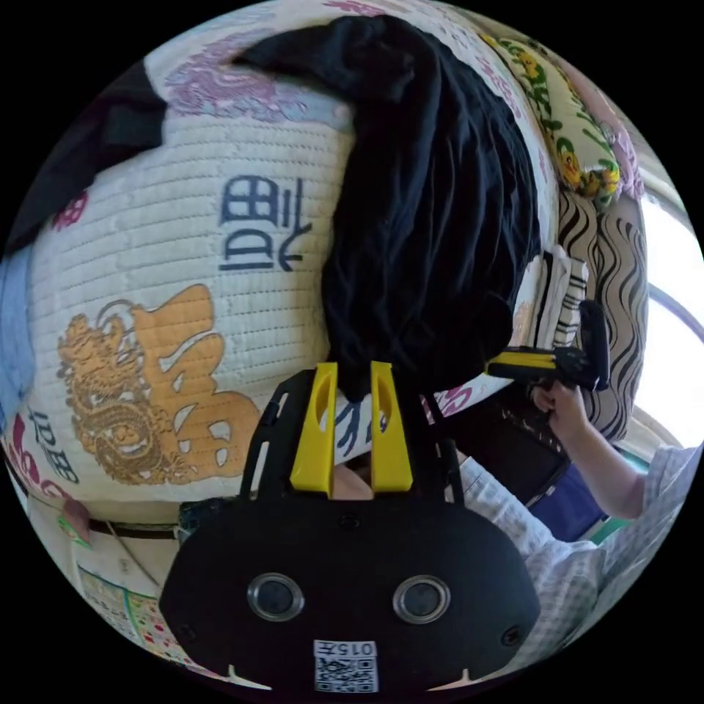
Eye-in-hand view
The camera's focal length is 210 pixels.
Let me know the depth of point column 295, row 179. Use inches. I'd say 4.1 in.
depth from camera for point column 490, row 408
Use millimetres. Around 707 mm.
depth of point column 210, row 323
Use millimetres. Close to 116 mm.
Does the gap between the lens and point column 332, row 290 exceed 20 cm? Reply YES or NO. NO.
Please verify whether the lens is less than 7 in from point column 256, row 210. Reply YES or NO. YES.
